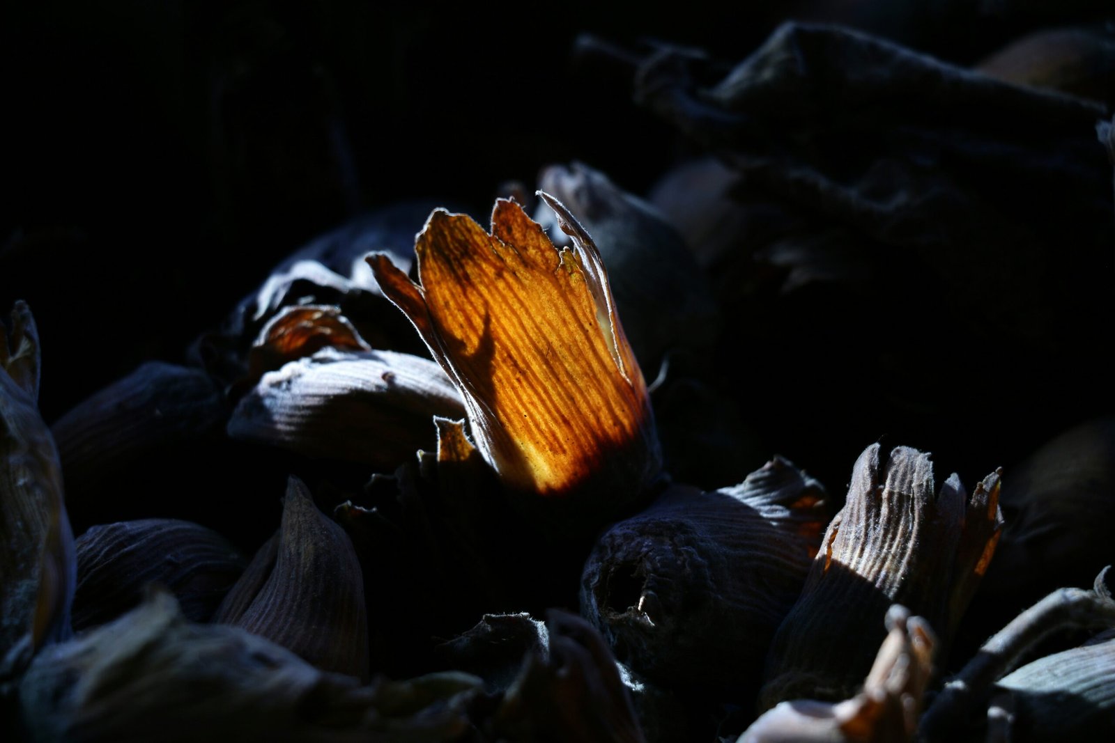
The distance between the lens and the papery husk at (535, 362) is 13.5 centimetres.
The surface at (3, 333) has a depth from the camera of 13.7 centimetres.
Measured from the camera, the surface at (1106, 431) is 16.1 centimetres away.
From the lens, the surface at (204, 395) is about 16.7 centimetres away.
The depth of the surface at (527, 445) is 13.9 centimetres.
